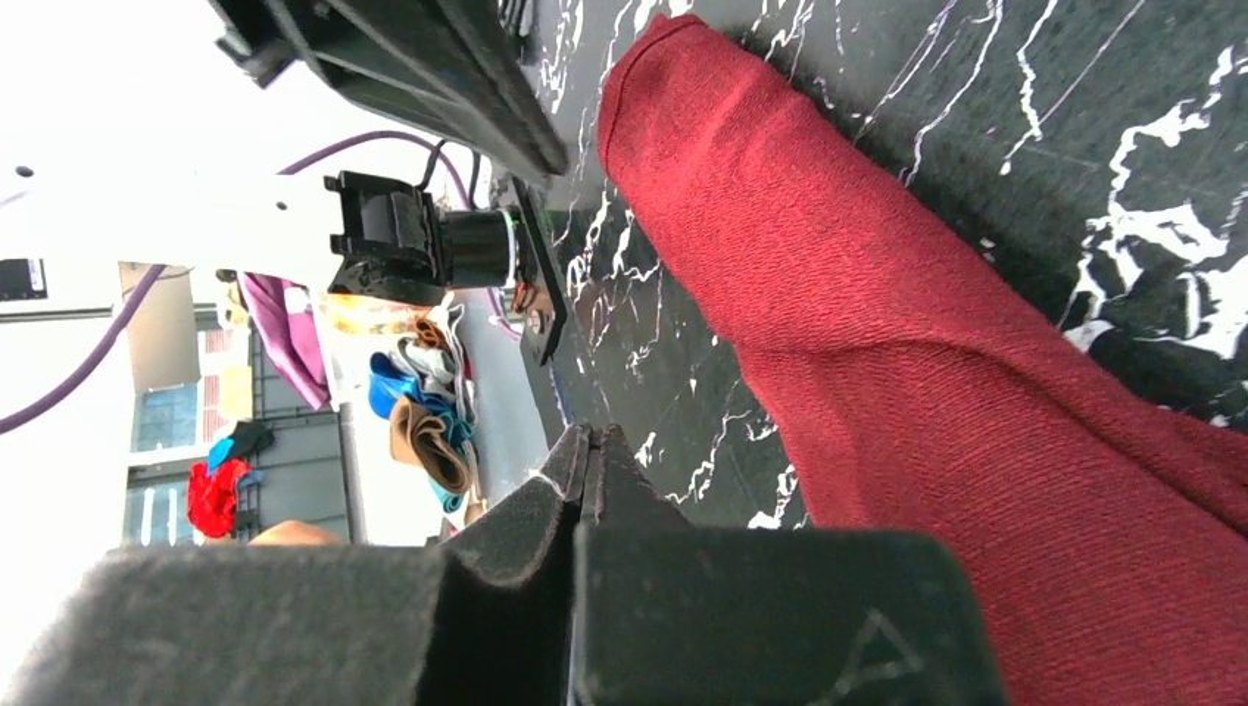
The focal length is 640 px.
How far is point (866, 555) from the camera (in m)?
0.03
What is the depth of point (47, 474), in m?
2.31
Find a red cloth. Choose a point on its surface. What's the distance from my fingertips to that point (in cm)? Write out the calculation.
Where the fingertips would meet: pixel (591, 435), depth ≈ 14.9 cm
Red cloth: pixel (209, 491), depth ≈ 211.4 cm
Ahead = object depth - fingertip depth = 211.4 - 14.9 = 196.5 cm
Right of the fingertips ≈ -138.2 cm
Down from the fingertips ≈ 42.6 cm
Straight-line distance = √(ahead² + right² + down²) = √(196.5² + (-138.2)² + 42.6²) = 244.0 cm
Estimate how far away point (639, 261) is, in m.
0.33
